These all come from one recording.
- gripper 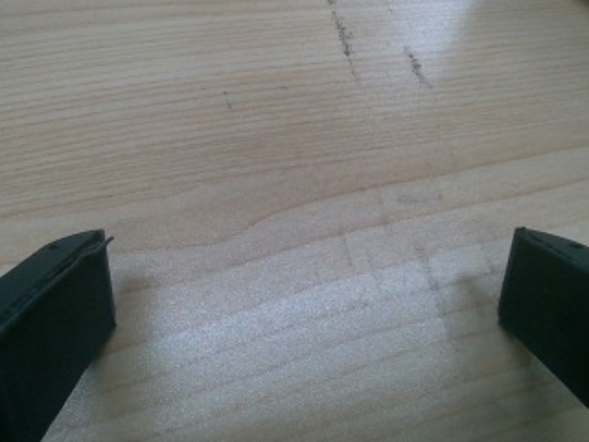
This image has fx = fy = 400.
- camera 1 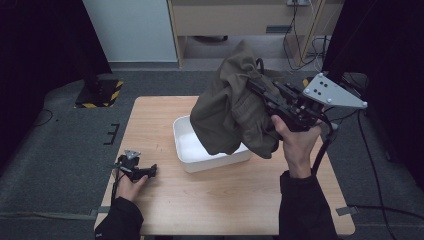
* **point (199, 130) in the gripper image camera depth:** 12 cm
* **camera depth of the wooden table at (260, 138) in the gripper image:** 12 cm
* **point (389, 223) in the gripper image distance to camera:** 11 cm
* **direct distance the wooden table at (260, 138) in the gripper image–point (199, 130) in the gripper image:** 2 cm
